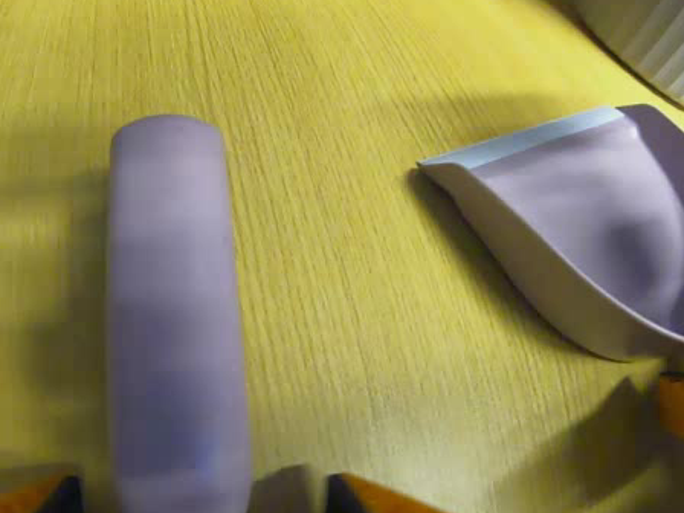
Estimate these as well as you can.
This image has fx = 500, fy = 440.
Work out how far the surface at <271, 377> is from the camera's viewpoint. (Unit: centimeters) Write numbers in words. Thirteen centimetres.
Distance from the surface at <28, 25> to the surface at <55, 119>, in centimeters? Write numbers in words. Seven centimetres.
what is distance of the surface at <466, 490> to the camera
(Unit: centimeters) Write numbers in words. Thirteen centimetres.
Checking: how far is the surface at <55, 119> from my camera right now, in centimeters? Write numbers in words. Fifteen centimetres.
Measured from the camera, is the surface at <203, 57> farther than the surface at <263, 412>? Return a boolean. True
